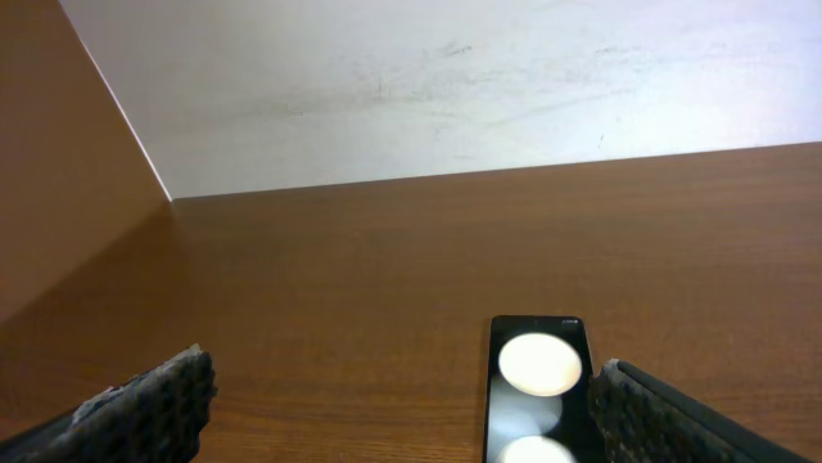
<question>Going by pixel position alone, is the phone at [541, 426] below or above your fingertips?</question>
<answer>Below</answer>
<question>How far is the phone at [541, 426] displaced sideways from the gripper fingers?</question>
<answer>Right by 0.081m</answer>
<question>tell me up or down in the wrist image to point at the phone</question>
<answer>Down</answer>
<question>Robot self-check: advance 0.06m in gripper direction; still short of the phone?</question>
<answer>Yes</answer>
